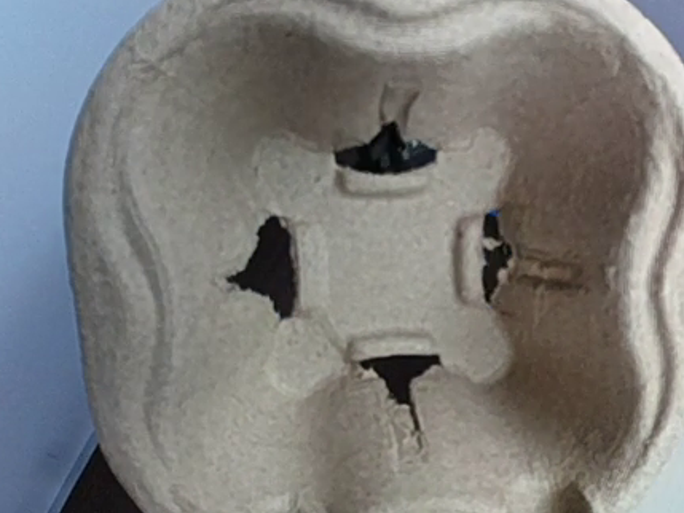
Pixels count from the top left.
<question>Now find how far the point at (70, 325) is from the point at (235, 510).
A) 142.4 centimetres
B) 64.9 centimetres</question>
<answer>B</answer>
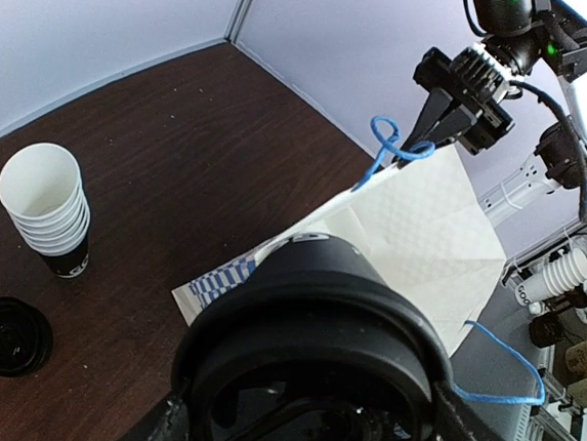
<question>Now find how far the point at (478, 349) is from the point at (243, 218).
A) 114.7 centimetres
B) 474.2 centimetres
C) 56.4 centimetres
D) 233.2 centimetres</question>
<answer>C</answer>
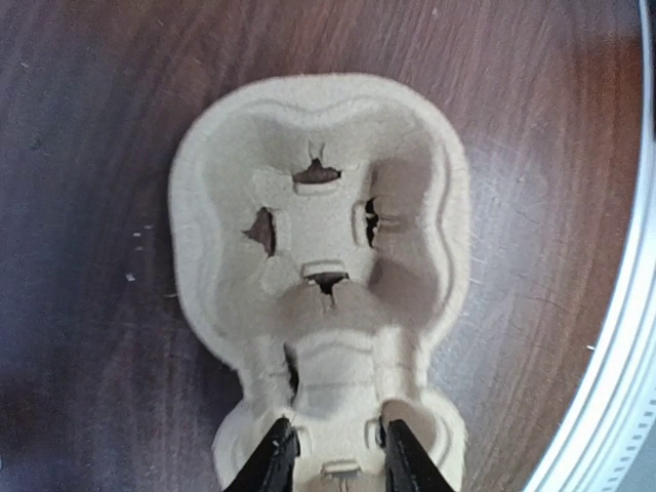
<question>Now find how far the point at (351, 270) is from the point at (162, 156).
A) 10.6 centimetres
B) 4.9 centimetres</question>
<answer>A</answer>
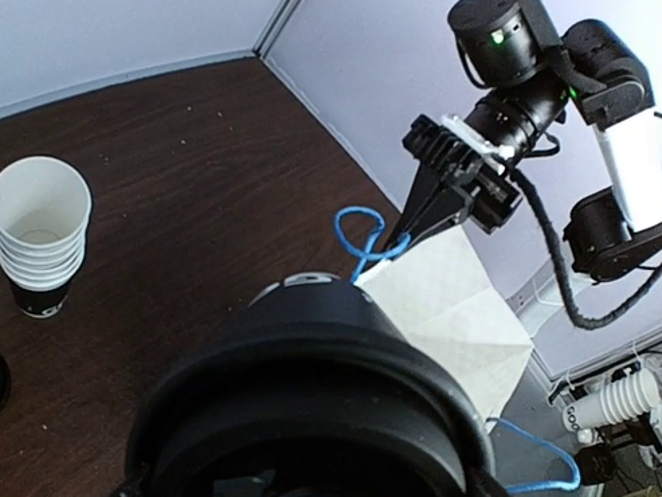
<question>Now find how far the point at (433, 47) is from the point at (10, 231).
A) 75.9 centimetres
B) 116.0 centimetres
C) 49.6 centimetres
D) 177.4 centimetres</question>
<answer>A</answer>
